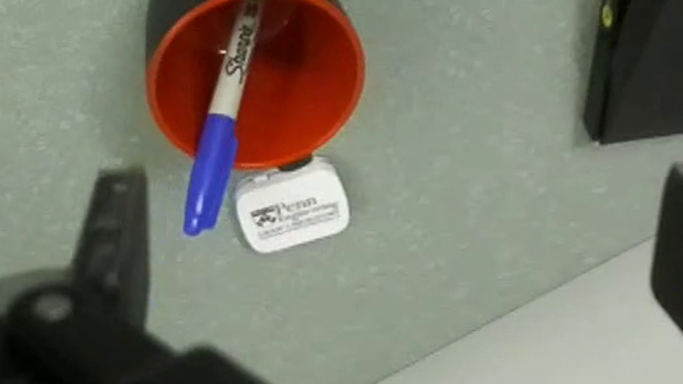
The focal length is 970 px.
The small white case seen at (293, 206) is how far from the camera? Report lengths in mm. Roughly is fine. 534 millimetres
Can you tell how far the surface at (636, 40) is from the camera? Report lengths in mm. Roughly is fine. 487 millimetres
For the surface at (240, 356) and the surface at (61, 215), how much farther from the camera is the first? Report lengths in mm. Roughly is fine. 105 millimetres
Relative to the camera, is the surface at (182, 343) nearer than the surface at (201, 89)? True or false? false
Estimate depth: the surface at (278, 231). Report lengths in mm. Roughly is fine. 544 millimetres
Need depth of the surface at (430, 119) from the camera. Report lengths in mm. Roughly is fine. 533 millimetres
